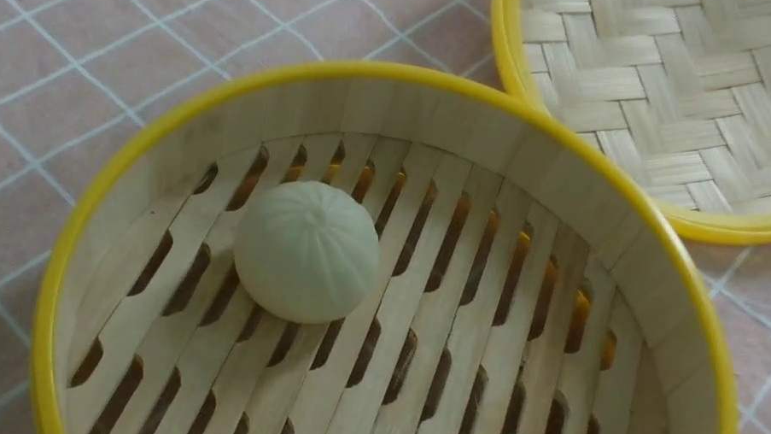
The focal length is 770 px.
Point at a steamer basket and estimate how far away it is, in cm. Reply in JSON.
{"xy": [376, 102], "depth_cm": 28.6}
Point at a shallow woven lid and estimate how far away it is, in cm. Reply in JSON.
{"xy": [698, 85], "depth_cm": 37.5}
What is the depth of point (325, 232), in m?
0.242
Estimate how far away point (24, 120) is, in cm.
32.9
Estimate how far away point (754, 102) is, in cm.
37.7
